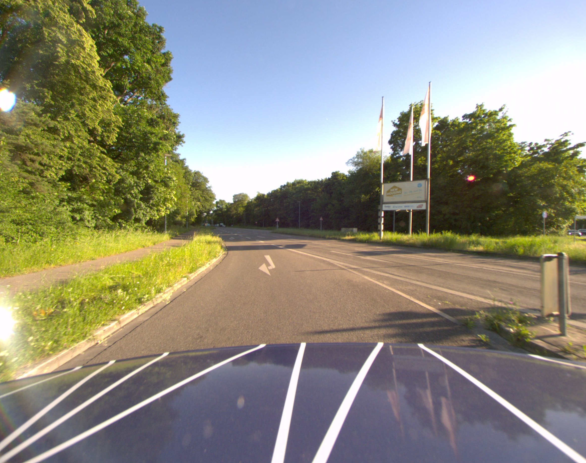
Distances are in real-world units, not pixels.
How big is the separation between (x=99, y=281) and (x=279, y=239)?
63.3ft

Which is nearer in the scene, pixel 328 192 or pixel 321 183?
pixel 328 192

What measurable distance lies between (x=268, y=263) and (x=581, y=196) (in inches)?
1406

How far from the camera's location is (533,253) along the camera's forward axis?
359 inches

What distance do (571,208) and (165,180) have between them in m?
41.2

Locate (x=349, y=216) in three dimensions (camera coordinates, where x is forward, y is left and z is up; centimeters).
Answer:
(4871, -1226, 323)

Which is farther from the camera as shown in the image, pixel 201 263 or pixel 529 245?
pixel 529 245

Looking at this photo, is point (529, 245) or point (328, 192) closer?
point (529, 245)

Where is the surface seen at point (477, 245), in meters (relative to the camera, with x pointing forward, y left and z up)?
(12.24, -10.34, -0.80)

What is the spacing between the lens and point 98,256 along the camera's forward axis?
10.5 m

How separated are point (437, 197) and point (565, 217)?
12396 mm

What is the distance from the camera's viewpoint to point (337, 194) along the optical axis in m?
56.4

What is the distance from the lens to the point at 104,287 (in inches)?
222

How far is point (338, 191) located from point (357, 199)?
14.5 m

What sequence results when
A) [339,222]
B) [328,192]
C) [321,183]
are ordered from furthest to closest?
[321,183]
[328,192]
[339,222]

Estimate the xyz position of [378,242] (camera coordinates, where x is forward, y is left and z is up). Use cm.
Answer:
(1700, -656, -83)

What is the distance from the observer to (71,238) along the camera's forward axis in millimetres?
11448

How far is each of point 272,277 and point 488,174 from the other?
3060cm

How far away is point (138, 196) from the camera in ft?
58.0

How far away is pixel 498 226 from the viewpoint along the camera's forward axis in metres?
26.3

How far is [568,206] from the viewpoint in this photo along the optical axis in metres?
23.5

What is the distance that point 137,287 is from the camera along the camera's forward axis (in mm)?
5218

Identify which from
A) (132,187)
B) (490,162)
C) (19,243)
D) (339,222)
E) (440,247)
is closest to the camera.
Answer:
(19,243)
